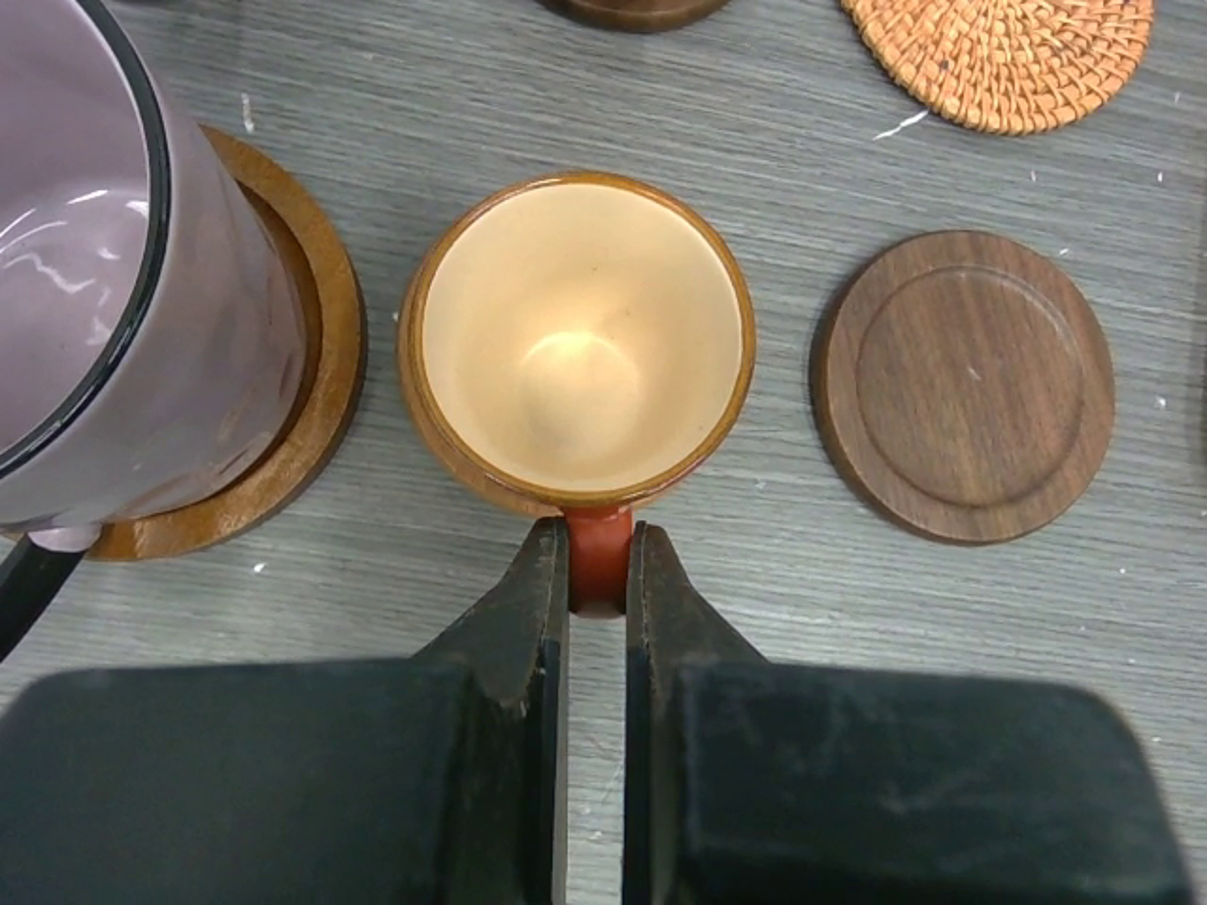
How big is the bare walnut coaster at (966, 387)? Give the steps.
True size ~ 8.8 cm
Edge pixels: (962, 230), (962, 542)
Size in the image = 542 - 230 = 312 px
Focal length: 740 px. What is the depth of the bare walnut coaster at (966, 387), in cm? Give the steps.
Distance = focal length * true size / size in the image = 740 * 8.8 / 312 = 20.9 cm
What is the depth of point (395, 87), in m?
0.20
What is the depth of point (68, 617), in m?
0.18
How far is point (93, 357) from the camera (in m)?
0.18
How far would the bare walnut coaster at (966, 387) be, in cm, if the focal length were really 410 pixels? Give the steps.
Distance = focal length * true size / size in the image = 410 * 8.8 / 312 = 11.6 cm
